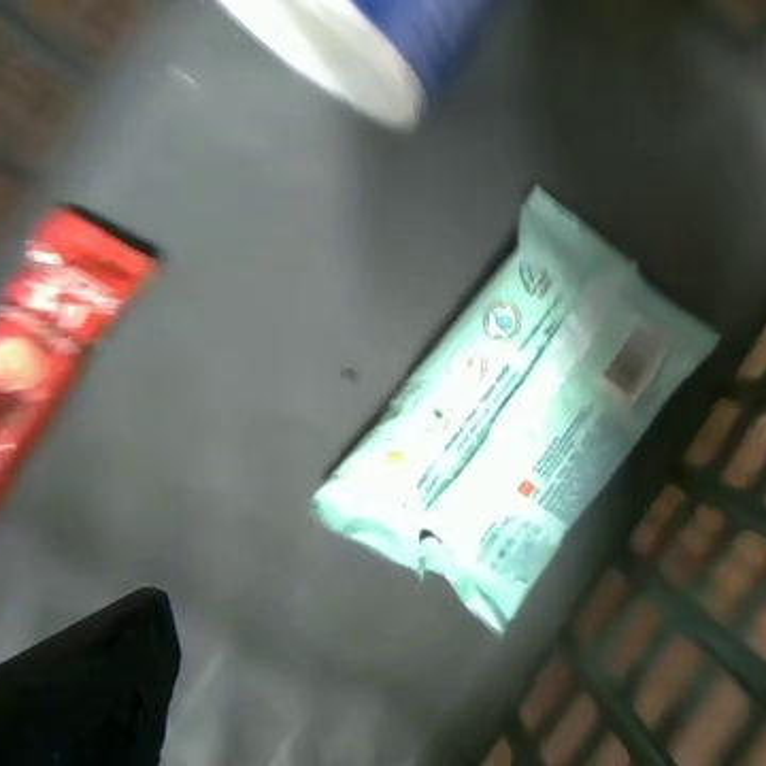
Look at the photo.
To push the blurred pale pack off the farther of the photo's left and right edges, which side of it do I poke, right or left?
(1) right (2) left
1
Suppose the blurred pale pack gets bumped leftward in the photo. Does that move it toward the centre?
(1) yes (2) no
1
